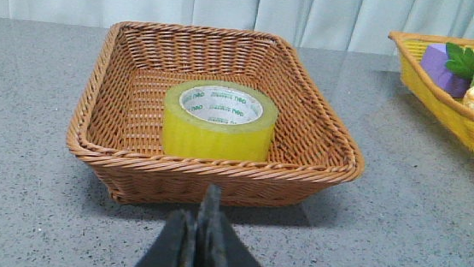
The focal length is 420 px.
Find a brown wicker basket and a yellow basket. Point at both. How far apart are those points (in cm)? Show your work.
Brown wicker basket: at (146, 57), depth ≈ 59.1 cm
Yellow basket: at (455, 117), depth ≈ 49.8 cm
Difference in the image plane ≈ 38.8 cm
Depth difference = 59.1 − 49.8 = 9.3 cm
Total distance = √(difference in the image plane² + depth difference²) = √(38.8² + 9.3²) = 39.9 cm
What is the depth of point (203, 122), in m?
0.370
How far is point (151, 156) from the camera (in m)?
0.312
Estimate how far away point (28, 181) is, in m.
0.377
